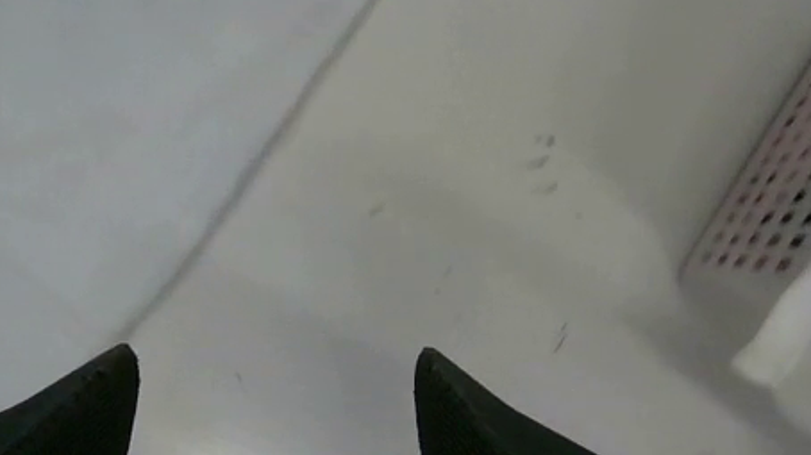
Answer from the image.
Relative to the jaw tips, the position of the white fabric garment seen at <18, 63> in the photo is higher.
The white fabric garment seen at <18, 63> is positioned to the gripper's left.
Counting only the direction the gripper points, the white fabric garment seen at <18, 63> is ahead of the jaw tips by 0.16 meters.
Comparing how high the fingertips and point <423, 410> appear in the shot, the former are higher.
